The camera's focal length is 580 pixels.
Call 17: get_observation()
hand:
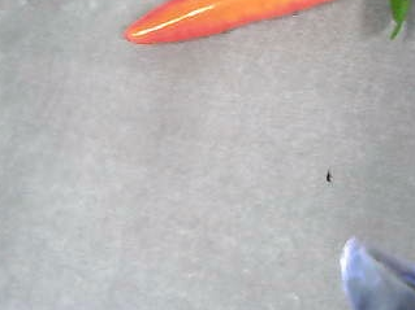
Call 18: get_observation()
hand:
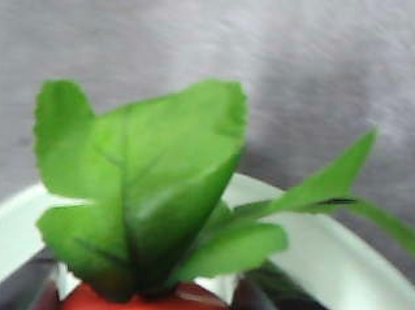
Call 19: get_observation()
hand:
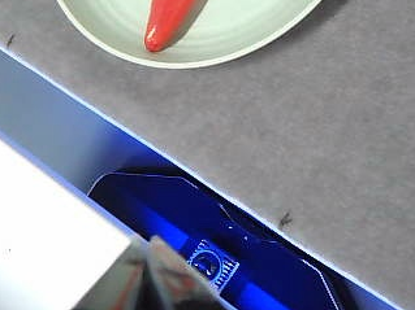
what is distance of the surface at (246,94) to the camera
Approx. 34.5cm.
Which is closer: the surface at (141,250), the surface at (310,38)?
The surface at (141,250).
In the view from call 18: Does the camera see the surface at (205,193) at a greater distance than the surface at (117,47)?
No.
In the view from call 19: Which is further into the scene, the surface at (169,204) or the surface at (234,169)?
The surface at (169,204).
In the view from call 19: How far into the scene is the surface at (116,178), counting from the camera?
Approx. 101.9cm.
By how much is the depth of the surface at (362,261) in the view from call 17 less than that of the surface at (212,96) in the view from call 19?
22.1cm.
